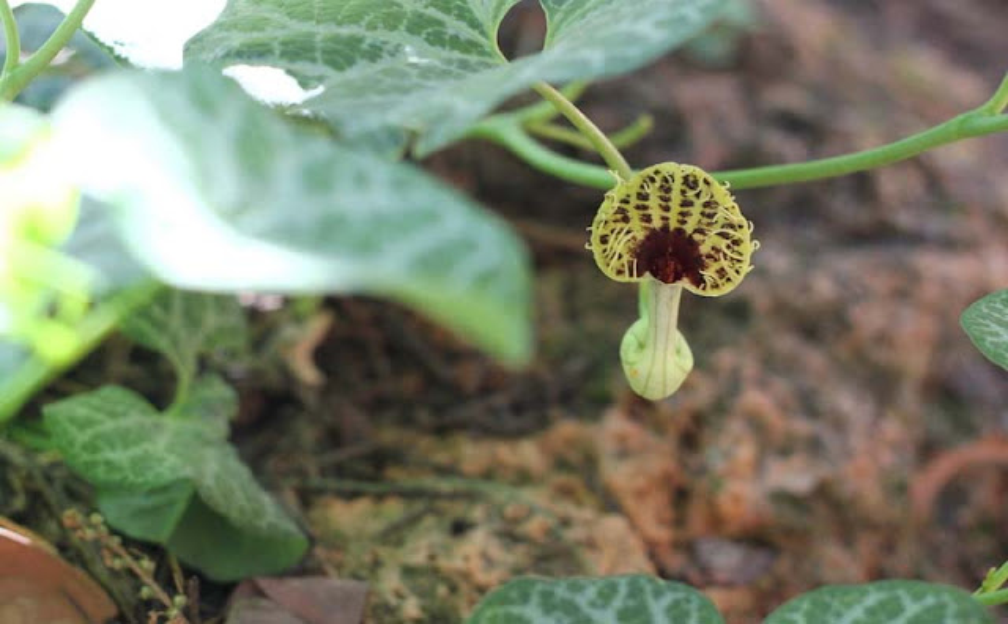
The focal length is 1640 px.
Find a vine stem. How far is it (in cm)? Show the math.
Position in the image: (586, 130)
Edge pixels: (539, 82), (630, 175)
Size in the image = √((630 - 539)² + (175 - 82)²) = 130 px
Real size ≈ 2.1 cm
Distance = focal length · real size / size in the image = 1640 · 2.1 / 130 = 26.5 cm
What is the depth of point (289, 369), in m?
0.367
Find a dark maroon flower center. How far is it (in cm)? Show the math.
Position in the image: (670, 256)
Edge pixels: (637, 248), (704, 265)
Size in the image = √((704 - 637)² + (265 - 248)²) = 69 px
Real size ≈ 1.2 cm
Distance = focal length · real size / size in the image = 1640 · 1.2 / 69 = 28.5 cm
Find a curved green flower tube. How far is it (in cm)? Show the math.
Position in the image: (670, 260)
Edge pixels: (651, 399), (682, 166)
Size in the image = √((682 - 651)² + (399 - 166)²) = 235 px
Real size ≈ 4.1 cm
Distance = focal length · real size / size in the image = 1640 · 4.1 / 235 = 28.6 cm
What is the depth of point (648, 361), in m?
0.288
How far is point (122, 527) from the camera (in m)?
0.288
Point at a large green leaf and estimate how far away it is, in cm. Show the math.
Position in the image: (285, 205)
Edge pixels: (54, 115), (526, 300)
Size in the image = √((526 - 54)² + (300 - 115)²) = 507 px
Real size ≈ 6.3 cm
Distance = focal length · real size / size in the image = 1640 · 6.3 / 507 = 20.4 cm
